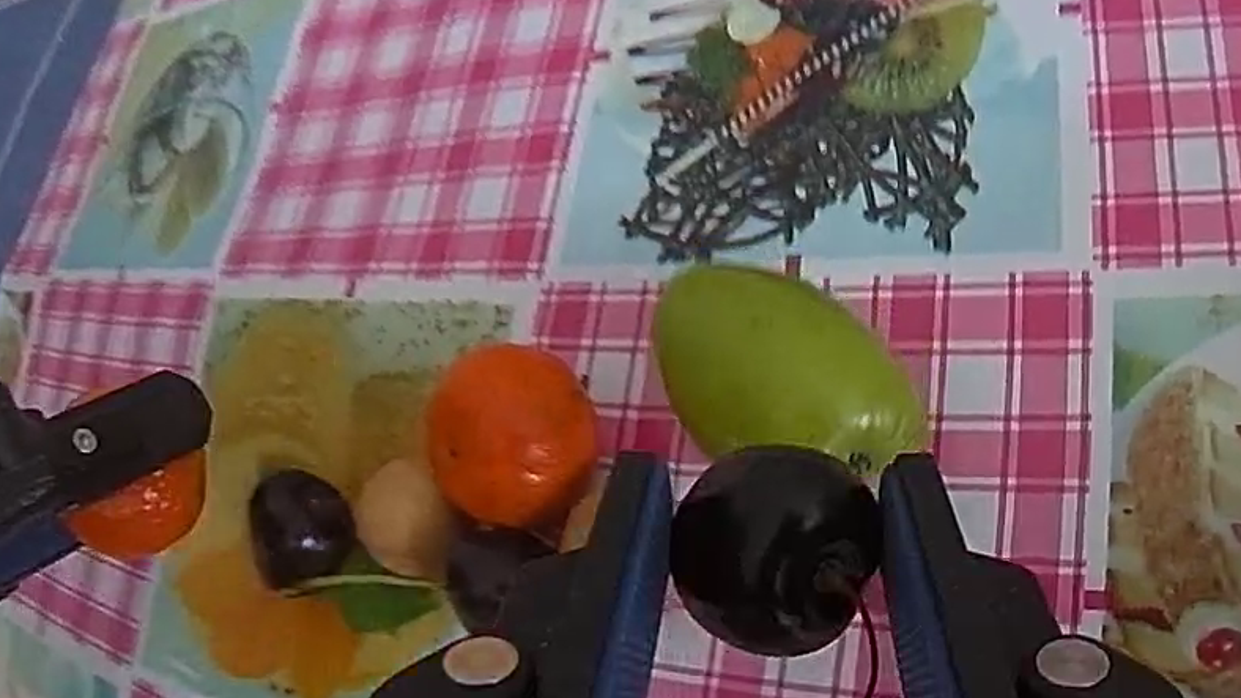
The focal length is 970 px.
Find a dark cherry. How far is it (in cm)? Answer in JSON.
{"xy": [775, 545], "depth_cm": 11.4}
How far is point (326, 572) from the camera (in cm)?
18.9
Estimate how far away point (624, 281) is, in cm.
21.6
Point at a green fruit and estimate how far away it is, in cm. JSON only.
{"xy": [758, 353], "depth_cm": 16.1}
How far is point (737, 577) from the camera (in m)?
0.115
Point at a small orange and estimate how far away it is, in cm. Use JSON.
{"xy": [512, 424], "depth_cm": 17.7}
